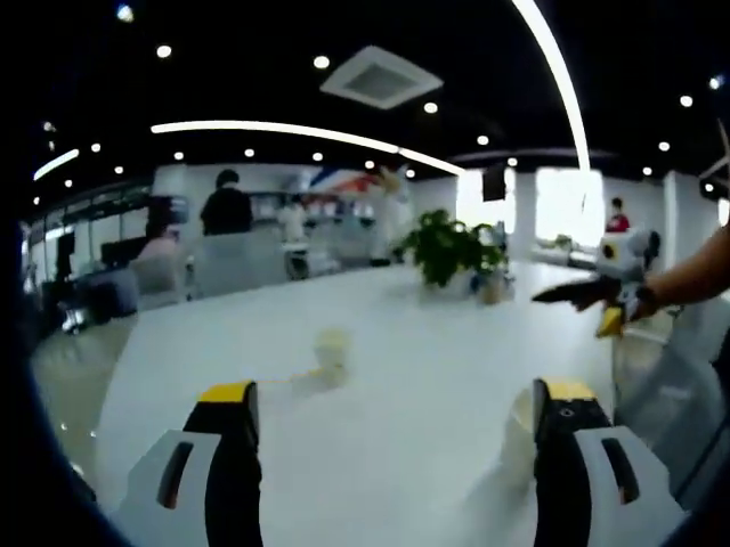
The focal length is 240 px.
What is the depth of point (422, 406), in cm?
32.9
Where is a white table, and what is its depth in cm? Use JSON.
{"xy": [411, 455], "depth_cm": 23.7}
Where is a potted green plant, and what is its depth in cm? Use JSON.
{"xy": [451, 244], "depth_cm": 74.0}
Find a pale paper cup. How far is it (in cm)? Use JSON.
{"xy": [330, 353], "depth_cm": 35.8}
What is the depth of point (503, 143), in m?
3.832
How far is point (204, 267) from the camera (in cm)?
80.8
